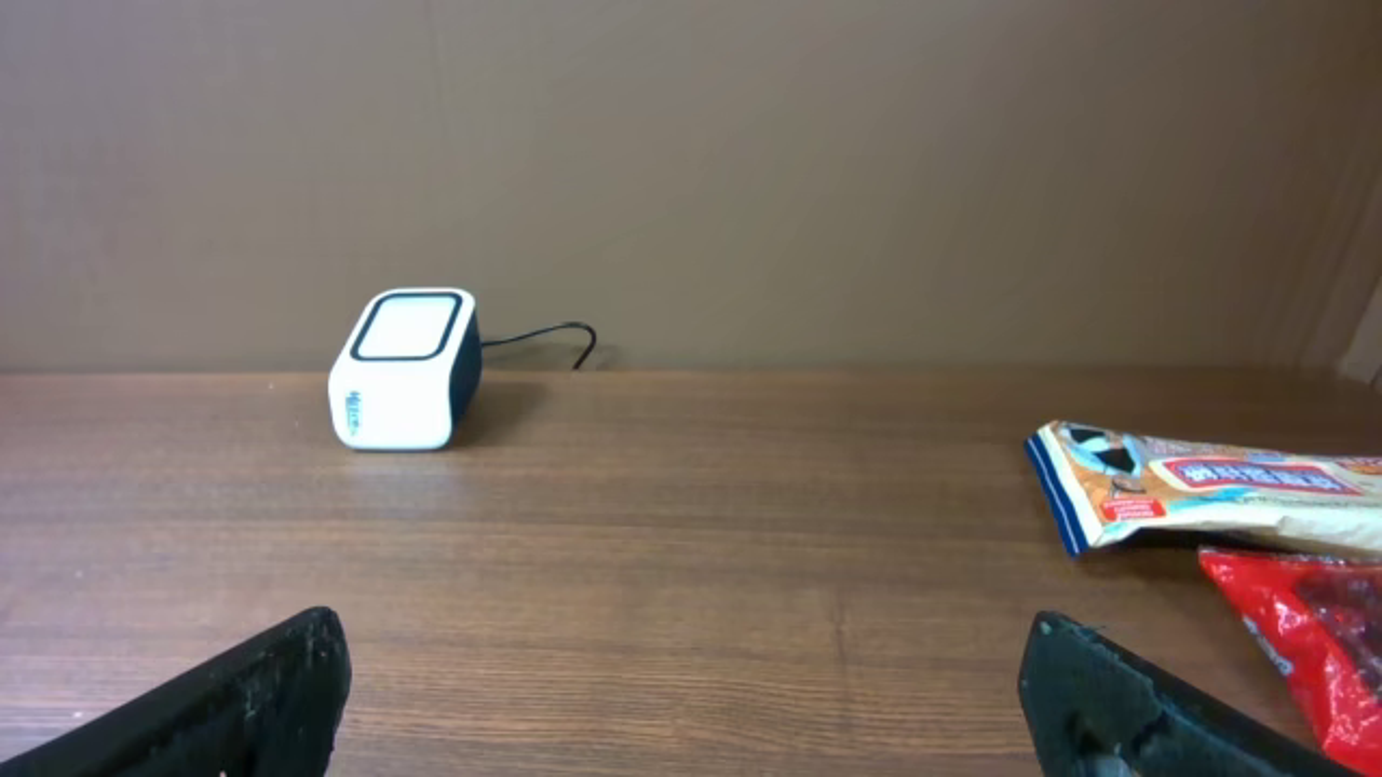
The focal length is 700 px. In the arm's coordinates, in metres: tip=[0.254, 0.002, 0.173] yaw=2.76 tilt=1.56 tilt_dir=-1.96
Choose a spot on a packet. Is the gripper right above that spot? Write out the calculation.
Packet: at (1126, 482)
Spot straight below the gripper: below the picture
Error right in the picture ≈ 0.252 m
Error up in the picture ≈ 0.270 m
Picture right, in the arm's axes = (cos(yaw), sin(yaw)) = (cos(2.76), sin(2.76)) = (-0.928, 0.372)
Picture up, in the arm's axes = (-sin(yaw), cos(yaw)) = (-0.372, -0.928)
Move = error right · picture right + error up · picture up = 0.252 · (-0.928, 0.372) + 0.270 · (-0.372, -0.928) = (-0.334, -0.157) m
New position = tip + move = (0.254, 0.002) + (-0.334, -0.157) = (-0.080, -0.155) m
Distance to move = √((-0.334)² + (-0.157)²) = 0.369 m
Lined up (within 0.02 m)? 0.369 ≥ 0.02, so no
